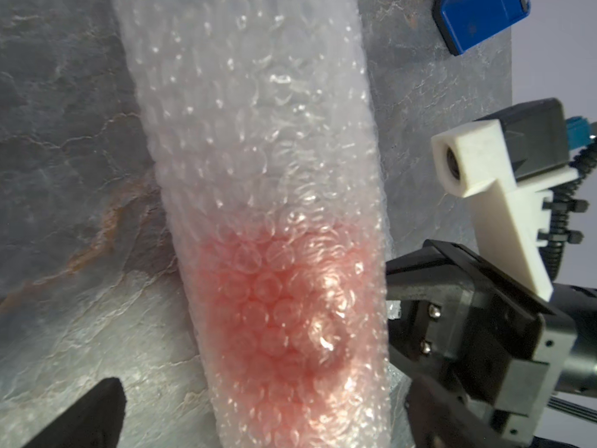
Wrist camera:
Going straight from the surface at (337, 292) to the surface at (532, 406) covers 0.11 metres.
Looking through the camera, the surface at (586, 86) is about 0.51 metres away.
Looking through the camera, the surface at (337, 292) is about 0.10 metres away.
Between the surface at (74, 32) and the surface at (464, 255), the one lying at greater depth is the surface at (464, 255).
